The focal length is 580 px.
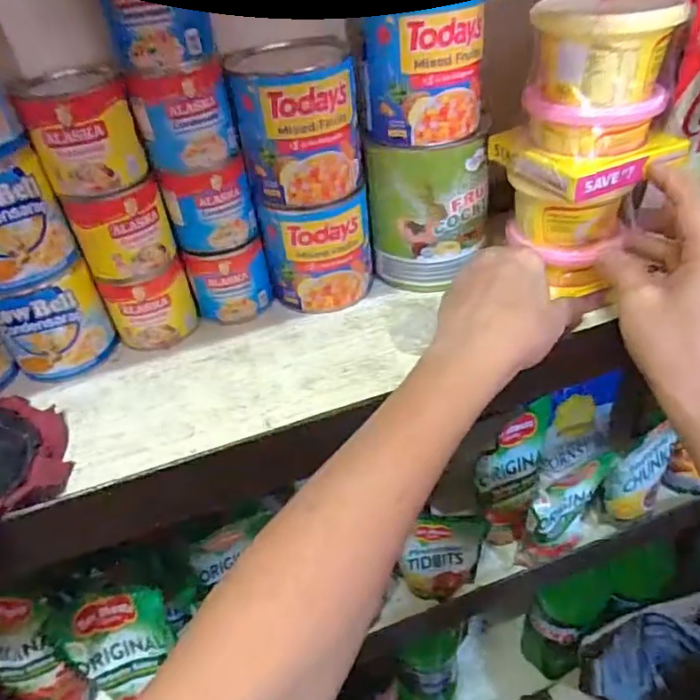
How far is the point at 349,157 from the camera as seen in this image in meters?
0.404

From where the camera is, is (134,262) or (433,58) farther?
(134,262)

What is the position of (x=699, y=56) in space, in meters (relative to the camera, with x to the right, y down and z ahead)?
(0.209, -0.176, 0.347)

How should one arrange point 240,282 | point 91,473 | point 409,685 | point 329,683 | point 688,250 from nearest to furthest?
1. point 329,683
2. point 688,250
3. point 91,473
4. point 240,282
5. point 409,685

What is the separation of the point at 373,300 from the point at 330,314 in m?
0.039

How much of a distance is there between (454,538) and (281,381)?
0.242 meters

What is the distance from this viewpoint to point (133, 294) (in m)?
0.415

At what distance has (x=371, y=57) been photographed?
0.378m

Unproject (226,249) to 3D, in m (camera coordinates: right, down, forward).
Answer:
(-0.091, -0.074, 0.428)

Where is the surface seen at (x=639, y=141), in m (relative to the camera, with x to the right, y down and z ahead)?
(0.179, -0.129, 0.360)

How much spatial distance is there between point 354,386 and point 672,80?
271mm

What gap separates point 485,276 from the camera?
0.353 meters

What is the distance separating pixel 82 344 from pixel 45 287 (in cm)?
5.1

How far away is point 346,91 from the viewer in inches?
14.87

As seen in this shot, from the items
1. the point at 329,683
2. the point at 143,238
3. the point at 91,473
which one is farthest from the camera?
the point at 143,238

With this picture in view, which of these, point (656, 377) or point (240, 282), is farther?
point (240, 282)

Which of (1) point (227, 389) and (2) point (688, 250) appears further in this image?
(1) point (227, 389)

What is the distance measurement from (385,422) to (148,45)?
0.253 meters

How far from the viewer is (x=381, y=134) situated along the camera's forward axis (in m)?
0.404

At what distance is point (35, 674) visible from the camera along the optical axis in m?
0.477

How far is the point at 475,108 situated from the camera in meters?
0.400

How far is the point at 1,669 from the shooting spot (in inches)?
18.67

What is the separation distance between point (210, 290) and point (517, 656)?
2.459 feet
